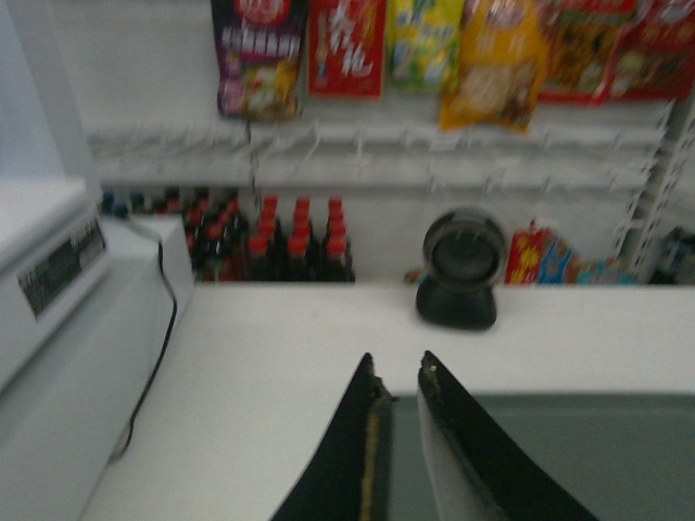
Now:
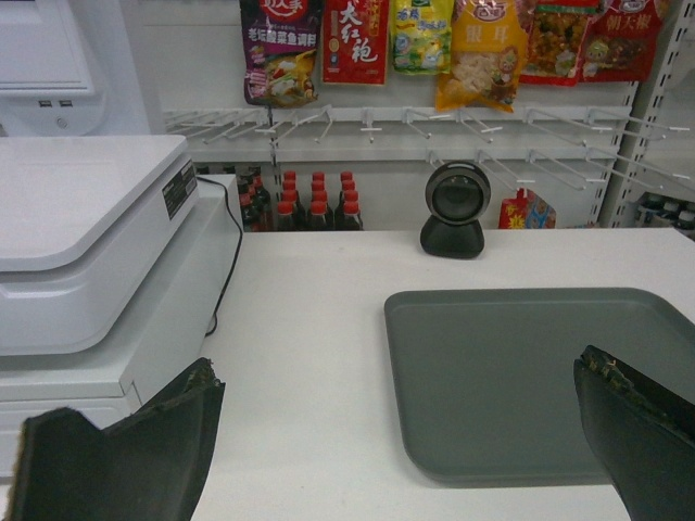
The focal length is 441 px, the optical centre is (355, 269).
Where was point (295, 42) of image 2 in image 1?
[276, 52]
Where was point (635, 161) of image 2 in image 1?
[665, 192]
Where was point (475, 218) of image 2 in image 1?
[486, 283]
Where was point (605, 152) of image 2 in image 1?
[631, 182]
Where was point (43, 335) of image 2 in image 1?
out of view
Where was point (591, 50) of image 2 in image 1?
[622, 64]
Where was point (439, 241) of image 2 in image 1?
[440, 306]
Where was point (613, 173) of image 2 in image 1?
[639, 204]
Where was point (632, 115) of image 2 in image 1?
[664, 140]
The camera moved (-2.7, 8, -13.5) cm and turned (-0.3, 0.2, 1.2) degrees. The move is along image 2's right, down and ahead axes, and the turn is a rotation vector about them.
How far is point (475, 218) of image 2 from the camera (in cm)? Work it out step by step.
In image 1: (486, 283)
Lens distortion: small
Corrected for the turn = (486, 283) rotated by (0.3, -0.2, -1.2) degrees = (485, 278)
Disparity in y = 278 - 218 = 60 px
Pixels from centre = 278 - 269 = 9 px
Depth = (focal length * move down - pixels from centre * move ahead) / disparity = (441 * 8 - 9 * (-13.5)) / 60 = (3528 - (-121.5)) / 60 = 3649.5 / 60 = 60.8 cm
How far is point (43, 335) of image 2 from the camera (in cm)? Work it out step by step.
In image 1: out of view, so can't triangulate
Depth by eye ≈ 26.8 cm
